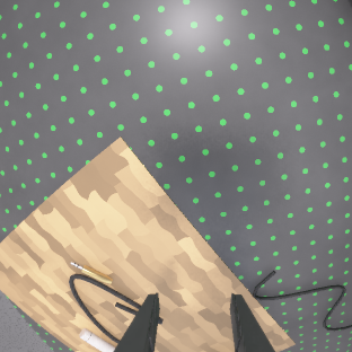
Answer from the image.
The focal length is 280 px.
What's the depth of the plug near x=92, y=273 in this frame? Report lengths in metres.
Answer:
0.258 m
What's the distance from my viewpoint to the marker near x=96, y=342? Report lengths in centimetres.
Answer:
29.8 cm
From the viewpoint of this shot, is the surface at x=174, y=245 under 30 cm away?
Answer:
yes
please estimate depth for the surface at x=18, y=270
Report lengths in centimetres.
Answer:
27.9 cm
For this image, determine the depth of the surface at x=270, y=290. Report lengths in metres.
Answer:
0.261 m
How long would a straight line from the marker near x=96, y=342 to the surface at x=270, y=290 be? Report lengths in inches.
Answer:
8.7 in
